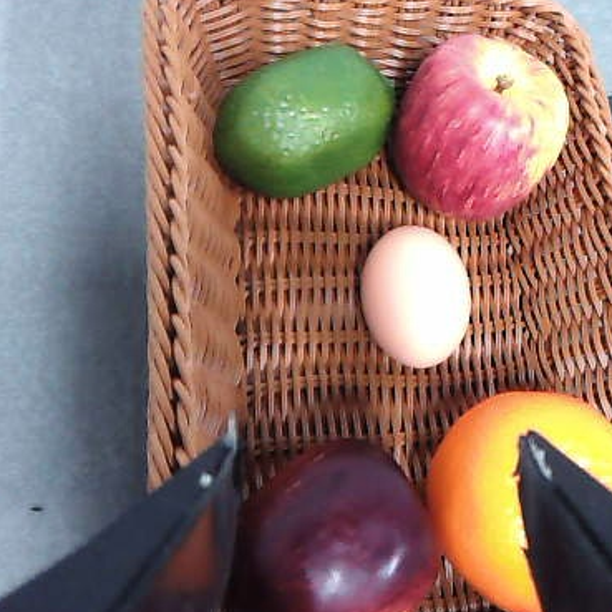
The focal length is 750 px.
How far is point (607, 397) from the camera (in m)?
0.309
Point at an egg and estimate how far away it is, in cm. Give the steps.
Position in the image: (417, 281)
Opposite edges: (415, 226), (415, 367)
Span in the image = 367 - 226 = 141 px
Actual span: about 5.7 cm
Distance = focal length * actual span / span in the image = 750 * 5.7 / 141 = 30.3 cm
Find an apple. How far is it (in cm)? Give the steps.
Position in the image: (483, 126)
Opposite edges: (431, 206), (525, 53)
Span in the image = sqrt((525 - 431)^2 + (206 - 53)^2) = 180 px
Actual span: about 7.6 cm
Distance = focal length * actual span / span in the image = 750 * 7.6 / 180 = 31.7 cm
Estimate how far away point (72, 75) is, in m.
0.342
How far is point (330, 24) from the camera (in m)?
0.338
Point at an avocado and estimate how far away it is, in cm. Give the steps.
Position in the image: (306, 120)
Opposite edges: (220, 163), (386, 80)
Span in the image = sqrt((386 - 220)^2 + (163 - 80)^2) = 186 px
Actual span: about 7.7 cm
Distance = focal length * actual span / span in the image = 750 * 7.7 / 186 = 31.0 cm
